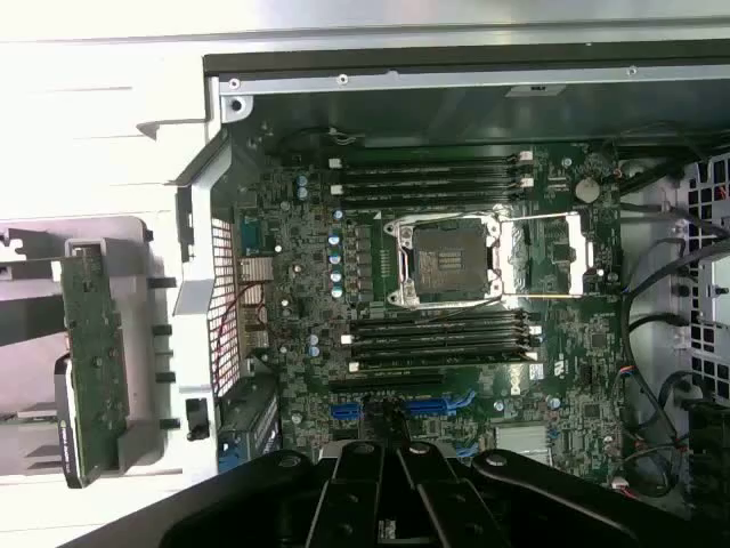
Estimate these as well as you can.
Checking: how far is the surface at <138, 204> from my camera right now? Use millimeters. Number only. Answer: 370
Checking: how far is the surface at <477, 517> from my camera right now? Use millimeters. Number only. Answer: 78
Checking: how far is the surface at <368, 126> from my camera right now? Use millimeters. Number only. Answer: 296
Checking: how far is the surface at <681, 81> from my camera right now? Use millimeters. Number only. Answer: 214
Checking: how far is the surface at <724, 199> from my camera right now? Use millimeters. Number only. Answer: 337
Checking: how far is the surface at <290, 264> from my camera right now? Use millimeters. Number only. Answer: 357
